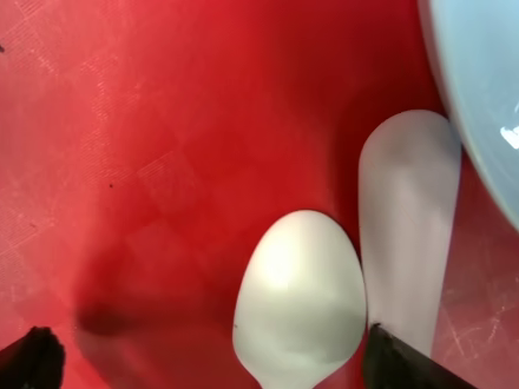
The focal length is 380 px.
- The white spoon at 300,320 within 5 cm of the fingers' ends? Answer in JSON.
- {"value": true}
